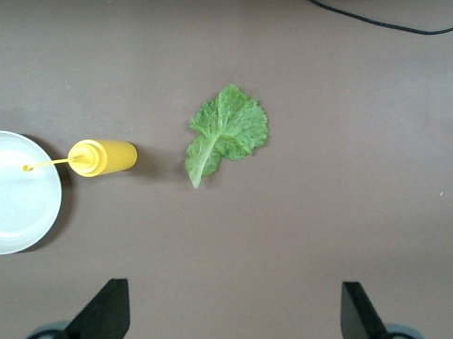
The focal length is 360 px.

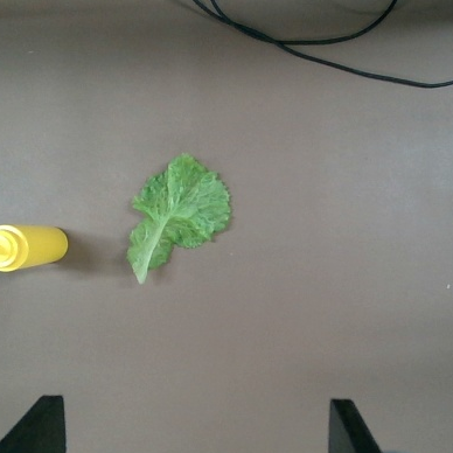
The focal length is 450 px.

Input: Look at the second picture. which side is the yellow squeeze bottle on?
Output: Left
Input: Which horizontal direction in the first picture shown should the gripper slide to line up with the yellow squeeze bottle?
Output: Left
